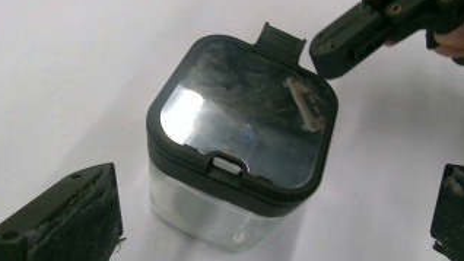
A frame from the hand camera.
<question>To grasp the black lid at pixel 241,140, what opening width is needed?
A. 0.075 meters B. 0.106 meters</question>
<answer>A</answer>
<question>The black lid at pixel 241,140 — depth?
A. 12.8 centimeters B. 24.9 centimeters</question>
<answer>A</answer>
